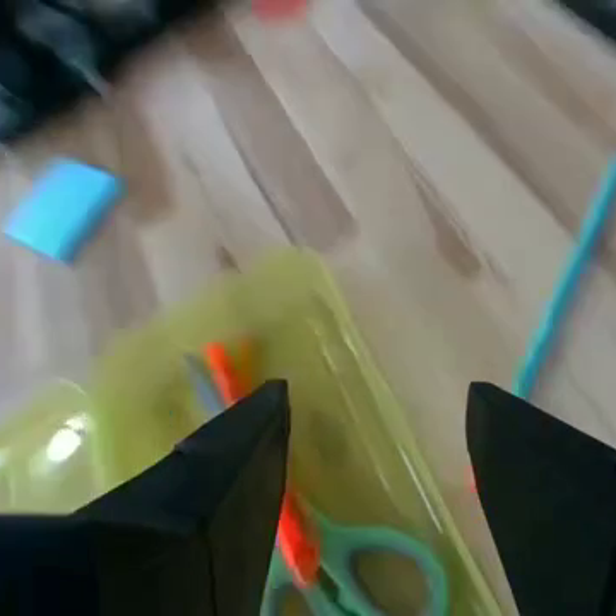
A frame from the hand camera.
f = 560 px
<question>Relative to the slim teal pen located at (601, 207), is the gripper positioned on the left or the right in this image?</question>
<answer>Left.</answer>
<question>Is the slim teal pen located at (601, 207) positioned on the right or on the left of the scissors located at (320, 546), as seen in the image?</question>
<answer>Right.</answer>
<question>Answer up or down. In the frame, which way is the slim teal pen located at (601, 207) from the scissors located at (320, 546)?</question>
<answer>Up.</answer>
